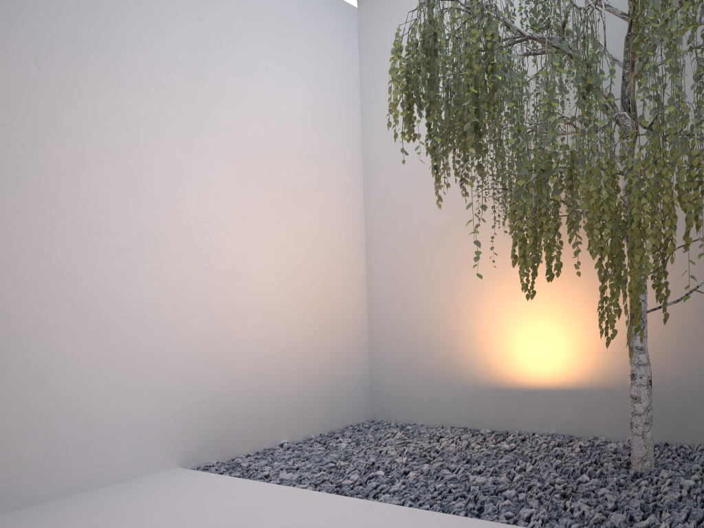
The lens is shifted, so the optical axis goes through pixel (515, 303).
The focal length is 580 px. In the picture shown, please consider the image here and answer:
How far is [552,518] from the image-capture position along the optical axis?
7.38 ft

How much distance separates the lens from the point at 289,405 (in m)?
3.87

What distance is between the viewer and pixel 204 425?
11.0 feet

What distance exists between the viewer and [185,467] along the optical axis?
3.26 metres

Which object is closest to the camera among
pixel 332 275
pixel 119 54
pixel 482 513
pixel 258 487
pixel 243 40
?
pixel 482 513

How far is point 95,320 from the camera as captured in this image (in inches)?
115

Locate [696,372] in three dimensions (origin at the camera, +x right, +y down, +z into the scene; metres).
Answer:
(1.02, 0.39, 3.22)

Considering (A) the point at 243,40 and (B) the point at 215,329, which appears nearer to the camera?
(B) the point at 215,329

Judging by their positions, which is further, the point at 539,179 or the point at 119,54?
the point at 119,54

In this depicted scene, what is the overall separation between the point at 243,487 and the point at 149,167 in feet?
5.96

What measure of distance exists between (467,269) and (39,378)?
2365mm

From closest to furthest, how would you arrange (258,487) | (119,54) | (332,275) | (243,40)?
(258,487) < (119,54) < (243,40) < (332,275)

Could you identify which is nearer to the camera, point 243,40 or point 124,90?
point 124,90

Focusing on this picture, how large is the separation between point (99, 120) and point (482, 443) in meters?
2.73

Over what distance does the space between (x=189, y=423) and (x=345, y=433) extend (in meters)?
1.02

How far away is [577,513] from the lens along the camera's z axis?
2.27m

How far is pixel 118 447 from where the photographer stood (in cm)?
298

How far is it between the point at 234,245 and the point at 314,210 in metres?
0.69

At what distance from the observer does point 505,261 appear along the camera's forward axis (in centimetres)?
385

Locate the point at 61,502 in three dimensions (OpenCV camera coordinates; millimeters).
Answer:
(-2099, 930, 2699)

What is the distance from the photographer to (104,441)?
292 centimetres

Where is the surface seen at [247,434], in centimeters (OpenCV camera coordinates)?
(-165, 82, 360)

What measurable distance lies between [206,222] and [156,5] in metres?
1.21
